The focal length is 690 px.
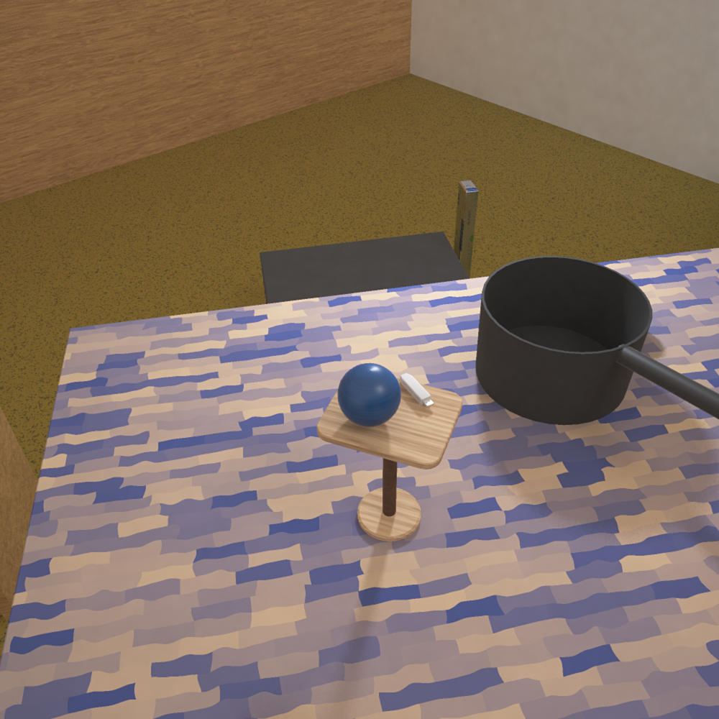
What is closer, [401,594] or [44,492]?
[401,594]

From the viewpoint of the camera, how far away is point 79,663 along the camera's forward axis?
62.3 cm

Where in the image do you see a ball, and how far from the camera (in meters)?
[369, 395], 0.588 meters

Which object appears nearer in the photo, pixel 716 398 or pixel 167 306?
pixel 716 398

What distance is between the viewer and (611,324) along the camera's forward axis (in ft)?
3.00

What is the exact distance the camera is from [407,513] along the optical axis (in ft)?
2.40

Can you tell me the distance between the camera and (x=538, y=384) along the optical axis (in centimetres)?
80.3

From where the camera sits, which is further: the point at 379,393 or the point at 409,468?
the point at 409,468

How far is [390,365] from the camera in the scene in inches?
36.39

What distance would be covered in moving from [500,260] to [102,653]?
2.44m

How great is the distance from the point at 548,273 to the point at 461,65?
3708 mm

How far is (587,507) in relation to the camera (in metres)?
0.74

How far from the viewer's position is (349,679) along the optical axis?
607 mm

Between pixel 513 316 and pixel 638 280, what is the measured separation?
25.1 centimetres

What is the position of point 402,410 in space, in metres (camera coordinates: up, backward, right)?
(-0.048, -0.640, 0.040)

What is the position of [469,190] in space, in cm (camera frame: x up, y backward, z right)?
(52.2, -214.2, 34.0)

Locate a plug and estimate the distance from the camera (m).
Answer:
(415, 390), 0.649 m

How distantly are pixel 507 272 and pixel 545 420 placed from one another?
20.1cm

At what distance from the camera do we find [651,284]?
105.7 cm
